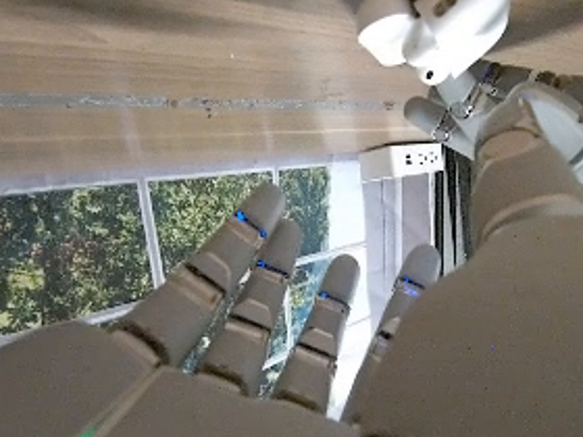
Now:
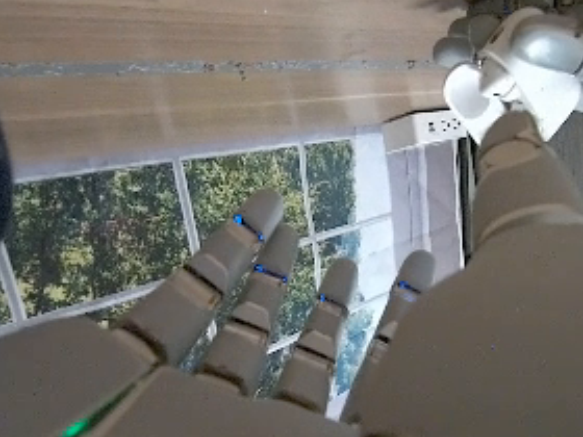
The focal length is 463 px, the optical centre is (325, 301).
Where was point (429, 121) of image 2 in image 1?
[407, 154]
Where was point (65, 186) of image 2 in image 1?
[16, 204]
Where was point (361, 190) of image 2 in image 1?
[335, 217]
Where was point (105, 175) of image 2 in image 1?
[62, 194]
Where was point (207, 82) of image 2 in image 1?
[171, 115]
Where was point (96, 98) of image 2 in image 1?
[47, 126]
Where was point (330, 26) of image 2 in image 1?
[303, 71]
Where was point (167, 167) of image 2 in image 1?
[131, 188]
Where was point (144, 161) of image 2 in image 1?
[106, 181]
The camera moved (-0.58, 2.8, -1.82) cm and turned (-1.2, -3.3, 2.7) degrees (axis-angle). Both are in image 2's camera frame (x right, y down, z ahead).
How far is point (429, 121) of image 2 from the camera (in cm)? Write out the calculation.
Match in image 1: (407, 154)
Lens distortion: small, but non-square pixels can throw off triangulation
Estimated depth ≈ 74.5 cm
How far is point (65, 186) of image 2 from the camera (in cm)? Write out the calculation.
Match in image 1: (16, 204)
Lens distortion: small, but non-square pixels can throw off triangulation
Estimated depth ≈ 49.0 cm
